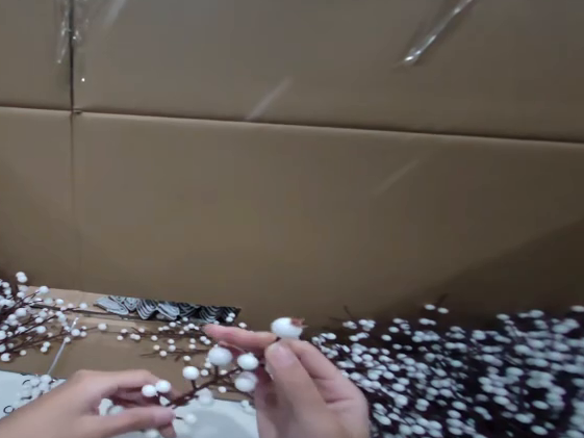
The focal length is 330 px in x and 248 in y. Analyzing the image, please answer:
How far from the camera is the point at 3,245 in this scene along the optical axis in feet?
1.287

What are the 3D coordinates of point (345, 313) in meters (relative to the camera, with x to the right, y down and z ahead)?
(0.085, 0.201, 0.603)

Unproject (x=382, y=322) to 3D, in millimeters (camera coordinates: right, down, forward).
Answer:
(145, 234, 655)

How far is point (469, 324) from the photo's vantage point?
26.39 inches

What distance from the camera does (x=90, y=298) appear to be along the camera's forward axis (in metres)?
0.575

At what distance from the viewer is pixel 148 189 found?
0.435 meters

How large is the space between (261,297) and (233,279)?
69mm

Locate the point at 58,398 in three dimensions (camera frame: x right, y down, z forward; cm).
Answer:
(-13.3, 15.1, 15.2)

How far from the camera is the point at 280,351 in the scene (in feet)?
0.634

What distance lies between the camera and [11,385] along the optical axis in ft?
1.003

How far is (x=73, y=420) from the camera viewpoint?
0.485 feet

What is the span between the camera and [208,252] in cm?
49.8

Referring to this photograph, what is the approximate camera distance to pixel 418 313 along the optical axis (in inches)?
26.10
